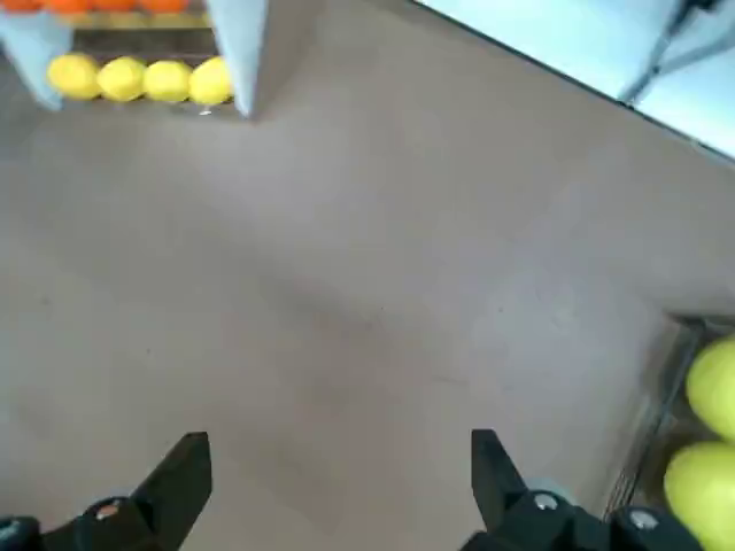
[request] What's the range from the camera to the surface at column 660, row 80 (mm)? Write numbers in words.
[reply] five hundred fifty-nine millimetres
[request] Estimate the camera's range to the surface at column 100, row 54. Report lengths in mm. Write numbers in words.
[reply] seven hundred nineteen millimetres
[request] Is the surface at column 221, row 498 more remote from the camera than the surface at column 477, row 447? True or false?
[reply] true
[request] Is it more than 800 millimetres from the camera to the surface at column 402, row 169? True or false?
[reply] false
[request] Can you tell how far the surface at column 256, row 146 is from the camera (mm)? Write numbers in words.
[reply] six hundred sixty-two millimetres
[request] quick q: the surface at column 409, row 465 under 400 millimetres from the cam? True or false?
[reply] false
